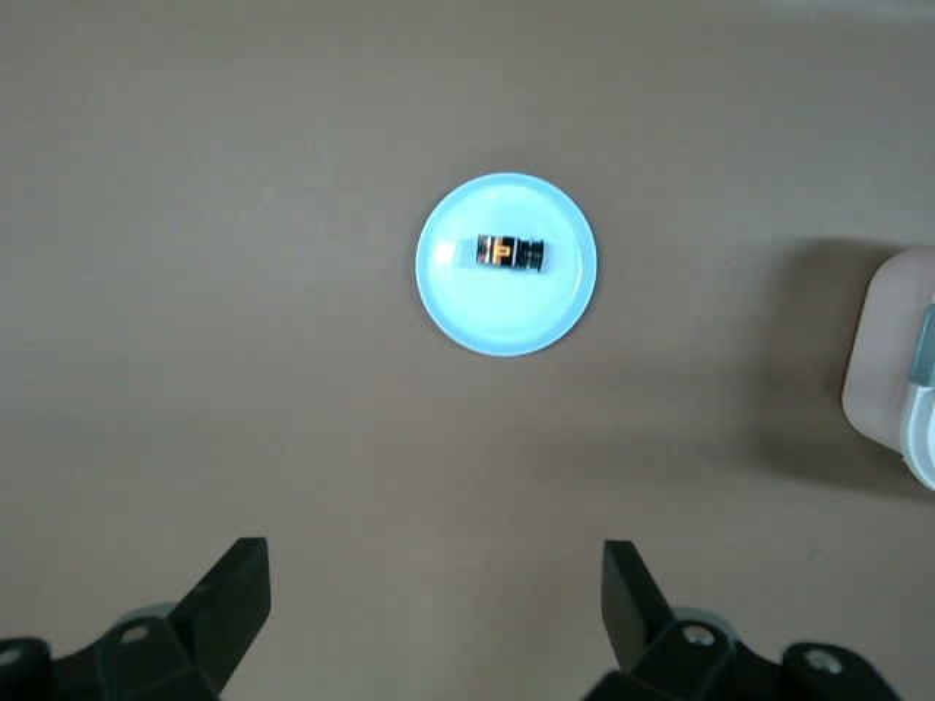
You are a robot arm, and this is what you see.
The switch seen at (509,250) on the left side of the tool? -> No
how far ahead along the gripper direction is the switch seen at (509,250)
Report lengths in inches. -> About 16.1 in
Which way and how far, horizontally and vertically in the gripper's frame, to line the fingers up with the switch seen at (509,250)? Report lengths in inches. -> Right 1.8 in, then up 5.2 in
